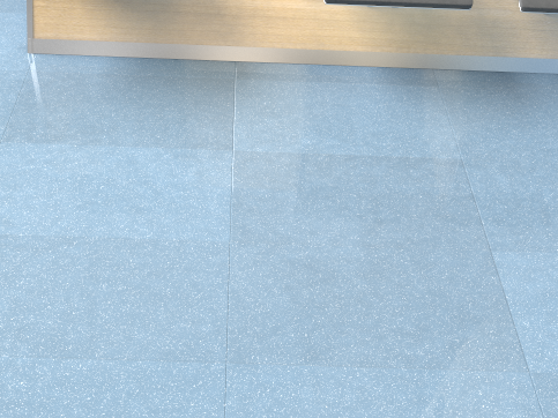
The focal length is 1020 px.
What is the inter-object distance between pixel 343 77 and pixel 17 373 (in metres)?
1.81

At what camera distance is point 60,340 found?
2.50 m

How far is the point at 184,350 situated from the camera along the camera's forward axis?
2497mm

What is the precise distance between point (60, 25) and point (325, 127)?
108 centimetres

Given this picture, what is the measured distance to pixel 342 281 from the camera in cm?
276

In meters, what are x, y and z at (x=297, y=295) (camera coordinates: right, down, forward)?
(0.05, 0.23, 2.70)

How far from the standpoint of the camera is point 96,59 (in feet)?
12.3

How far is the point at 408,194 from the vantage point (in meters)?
3.13

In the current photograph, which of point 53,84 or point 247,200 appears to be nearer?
point 247,200

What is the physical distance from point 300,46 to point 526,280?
4.60ft

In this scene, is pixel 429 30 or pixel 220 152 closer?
pixel 220 152

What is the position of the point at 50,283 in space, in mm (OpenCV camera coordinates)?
(-601, 196, 2678)

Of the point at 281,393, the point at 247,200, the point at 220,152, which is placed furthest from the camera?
the point at 220,152

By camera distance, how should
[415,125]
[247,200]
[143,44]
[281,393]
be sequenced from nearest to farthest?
[281,393], [247,200], [415,125], [143,44]

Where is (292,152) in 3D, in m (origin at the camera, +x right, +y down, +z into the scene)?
(0.04, -0.18, 3.29)

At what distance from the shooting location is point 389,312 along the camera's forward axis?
266 centimetres

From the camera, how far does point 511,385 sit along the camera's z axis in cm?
247

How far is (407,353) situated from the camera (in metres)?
2.53

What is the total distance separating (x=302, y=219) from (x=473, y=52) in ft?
4.05

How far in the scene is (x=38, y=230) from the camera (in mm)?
2866

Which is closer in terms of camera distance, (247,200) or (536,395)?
(536,395)

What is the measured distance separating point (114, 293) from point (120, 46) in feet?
4.55

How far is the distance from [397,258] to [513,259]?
33cm
